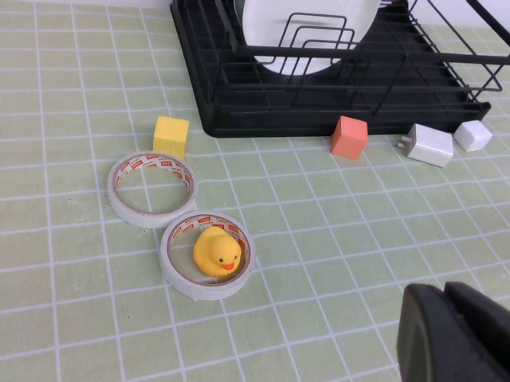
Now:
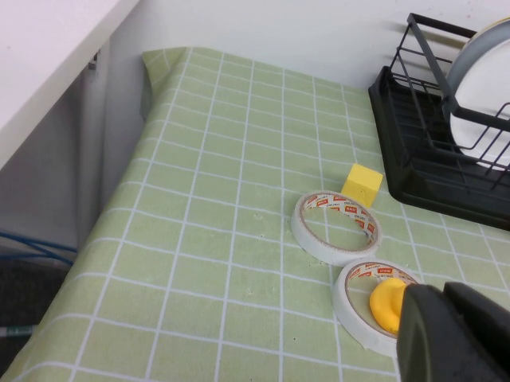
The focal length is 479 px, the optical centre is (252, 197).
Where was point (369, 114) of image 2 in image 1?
[174, 39]
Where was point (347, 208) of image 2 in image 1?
[162, 163]
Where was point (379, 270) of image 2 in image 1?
[199, 221]
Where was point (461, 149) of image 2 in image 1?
[263, 64]
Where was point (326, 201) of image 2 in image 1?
[140, 162]
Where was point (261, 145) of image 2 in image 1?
[62, 113]
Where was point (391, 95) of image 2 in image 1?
[190, 16]
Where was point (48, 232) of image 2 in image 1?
out of view
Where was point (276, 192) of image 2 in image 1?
[88, 167]
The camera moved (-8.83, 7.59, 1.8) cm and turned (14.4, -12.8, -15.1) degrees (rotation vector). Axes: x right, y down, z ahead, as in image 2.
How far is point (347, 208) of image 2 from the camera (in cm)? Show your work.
Same point in image 1: (162, 163)
Lens distortion: small
Without the rotation = (162, 163) rotated by (-14.4, 12.8, 15.1) degrees = (265, 275)
Parallax in x = 265 - 347 = -82 px
Pixels from centre = 265 - 252 = 13 px
Depth = (focal length × move right - pixels from centre × move ahead) / parallax = (479 × (-8.83) - 13 × 1.8) / (-82) = (-4229.57 - 23.4) / (-82) = -4252.97 / (-82) = 51.9 cm
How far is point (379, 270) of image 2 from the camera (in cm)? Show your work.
Same point in image 1: (199, 221)
Lens distortion: small
Without the rotation = (199, 221) rotated by (-14.4, 12.8, 15.1) degrees = (285, 344)
Parallax in x = 285 - 379 = -94 px
Pixels from centre = 285 - 252 = 33 px
Depth = (focal length × move right - pixels from centre × move ahead) / parallax = (479 × (-8.83) - 33 × 1.8) / (-94) = (-4229.57 - 59.4) / (-94) = -4288.97 / (-94) = 45.6 cm
